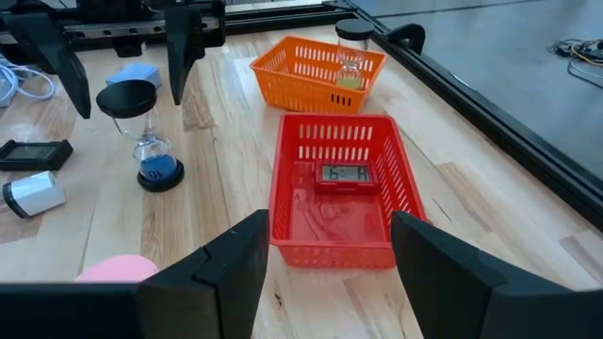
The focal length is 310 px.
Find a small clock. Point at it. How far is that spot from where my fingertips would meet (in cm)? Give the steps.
Where the fingertips would meet: pixel (331, 223), depth ≈ 10.9 cm
Small clock: pixel (349, 177), depth ≈ 30.6 cm
Ahead = object depth − fingertip depth = 30.6 − 10.9 = 19.7 cm
Right of the fingertips ≈ 3.6 cm
Down from the fingertips ≈ -1.2 cm
Straight-line distance = √(ahead² + right² + down²) = √(19.7² + 3.6² + (-1.2)²) = 20.1 cm
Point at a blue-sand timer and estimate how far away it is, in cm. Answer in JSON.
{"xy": [126, 99], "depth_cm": 24.4}
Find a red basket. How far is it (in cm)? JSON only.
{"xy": [330, 227], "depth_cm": 27.8}
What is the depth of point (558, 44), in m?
2.78
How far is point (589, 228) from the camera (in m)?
0.28
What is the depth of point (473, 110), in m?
0.40
